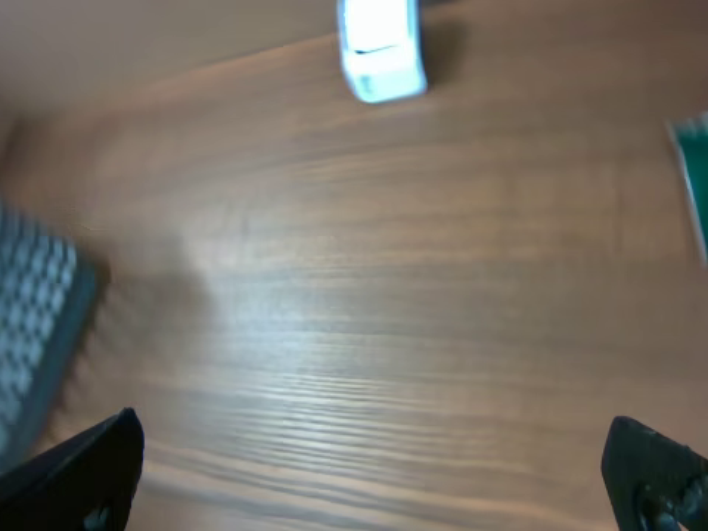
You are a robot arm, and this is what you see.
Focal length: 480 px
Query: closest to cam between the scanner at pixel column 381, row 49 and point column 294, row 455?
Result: Point column 294, row 455.
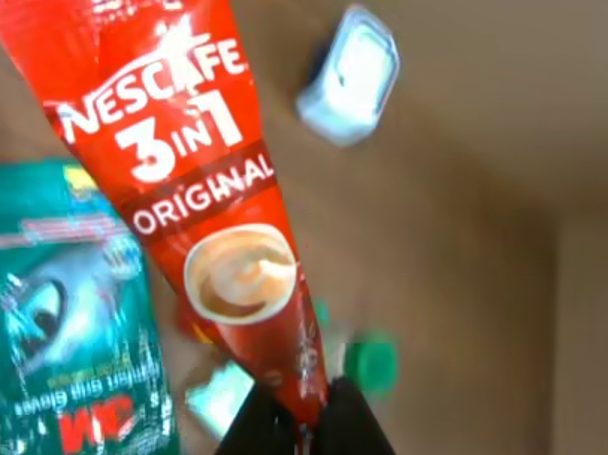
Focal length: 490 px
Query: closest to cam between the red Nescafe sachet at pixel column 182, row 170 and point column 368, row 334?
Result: The red Nescafe sachet at pixel column 182, row 170.
